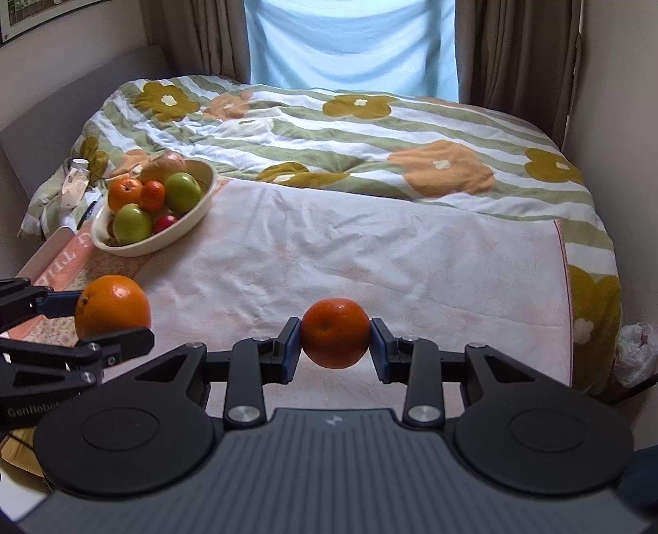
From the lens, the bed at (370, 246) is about 311 mm away.
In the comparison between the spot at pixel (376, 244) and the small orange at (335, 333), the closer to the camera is the small orange at (335, 333).
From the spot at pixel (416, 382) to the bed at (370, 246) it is 244 mm.
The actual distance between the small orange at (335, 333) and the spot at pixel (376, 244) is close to 198 mm.
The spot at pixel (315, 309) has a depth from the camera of 134 mm.
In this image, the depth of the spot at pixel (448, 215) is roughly 339 mm.
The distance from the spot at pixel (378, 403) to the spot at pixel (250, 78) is 1813 mm.
